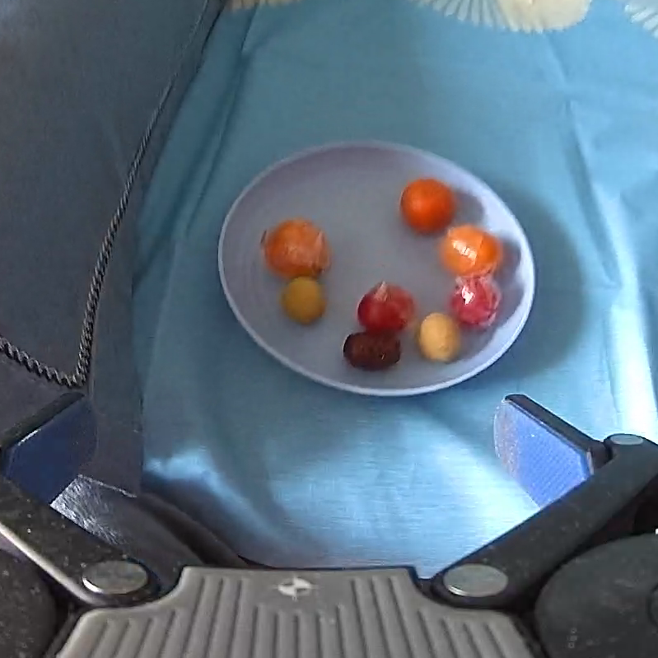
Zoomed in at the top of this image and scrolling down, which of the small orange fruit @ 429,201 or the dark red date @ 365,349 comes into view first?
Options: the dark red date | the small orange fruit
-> the small orange fruit
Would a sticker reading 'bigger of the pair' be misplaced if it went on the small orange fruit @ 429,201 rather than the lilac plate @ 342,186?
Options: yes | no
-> yes
